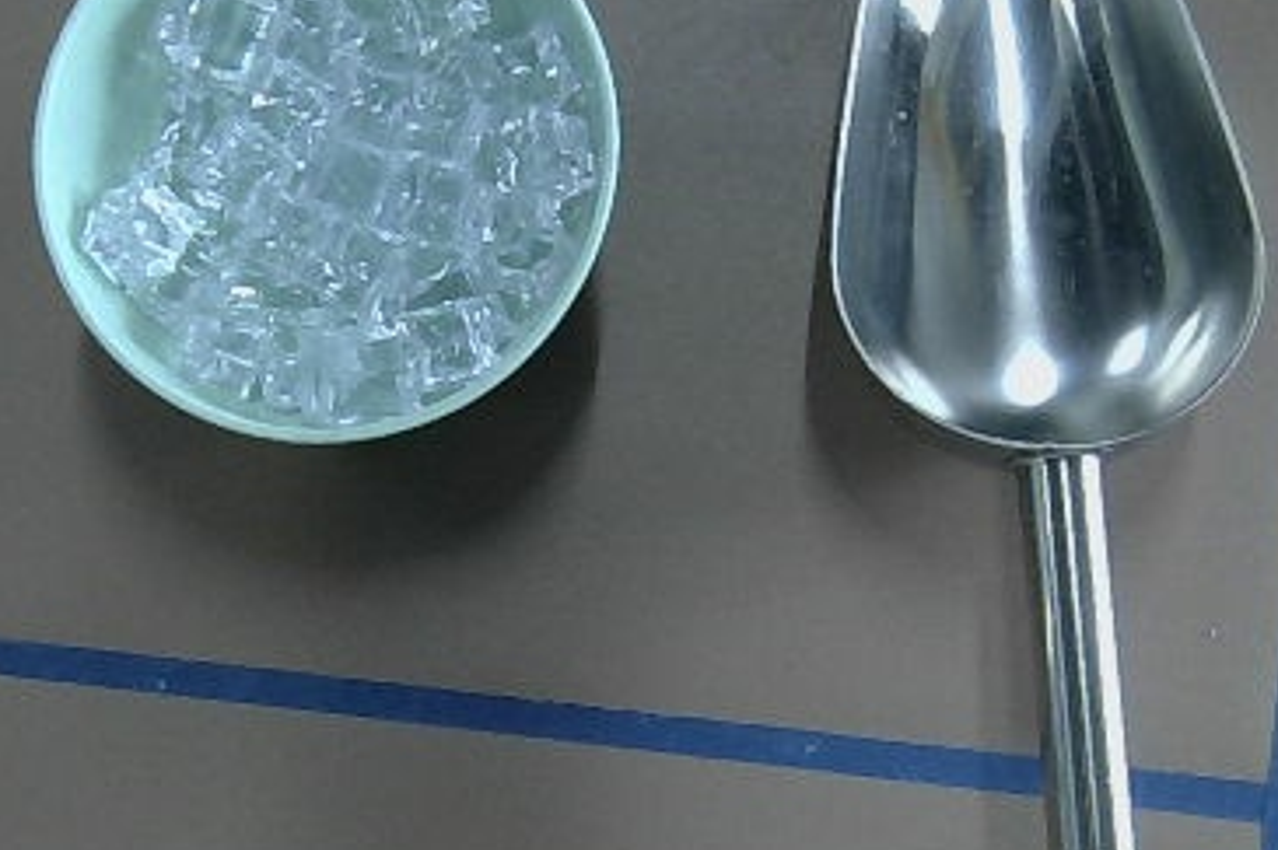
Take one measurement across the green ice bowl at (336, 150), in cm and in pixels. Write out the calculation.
Actual span: about 13.5 cm
Endpoints: (33, 150), (617, 150)
Span in the image = 617 - 33 = 584 px
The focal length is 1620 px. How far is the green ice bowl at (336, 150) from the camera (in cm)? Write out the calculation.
Distance from the camera = focal length * actual span / span in the image = 1620 * 13.5 / 584 = 37.4 cm
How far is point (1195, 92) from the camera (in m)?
0.378
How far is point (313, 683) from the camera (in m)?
0.422
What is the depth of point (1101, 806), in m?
0.351
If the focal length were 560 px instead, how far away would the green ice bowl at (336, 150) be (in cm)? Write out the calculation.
Distance from the camera = focal length * actual span / span in the image = 560 * 13.5 / 584 = 12.9 cm
